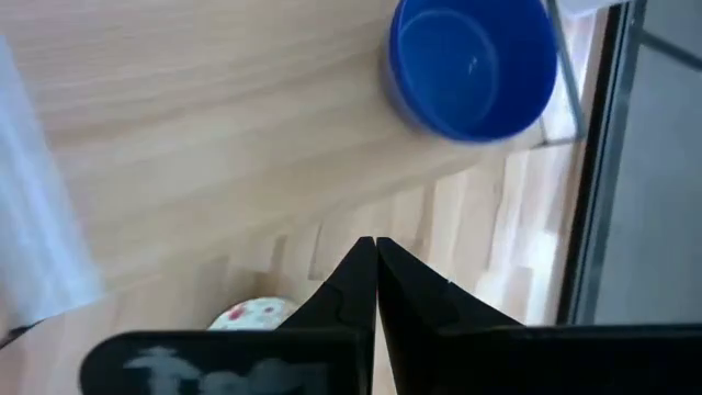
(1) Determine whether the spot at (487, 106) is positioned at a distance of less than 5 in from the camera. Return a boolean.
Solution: false
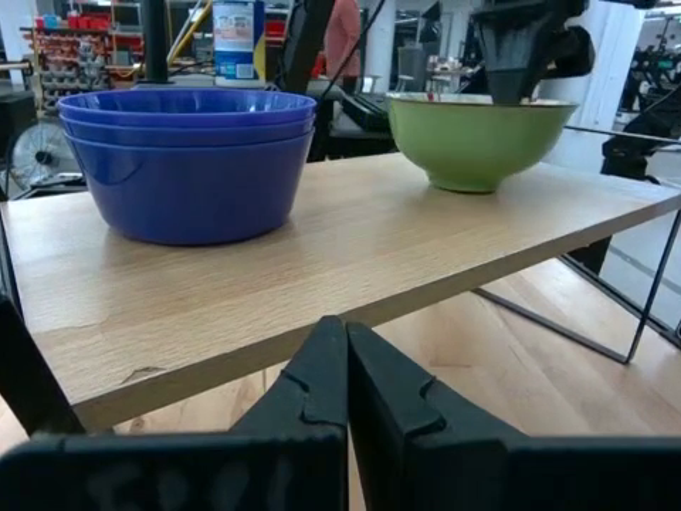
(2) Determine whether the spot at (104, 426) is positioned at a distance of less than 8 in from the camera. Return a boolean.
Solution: true
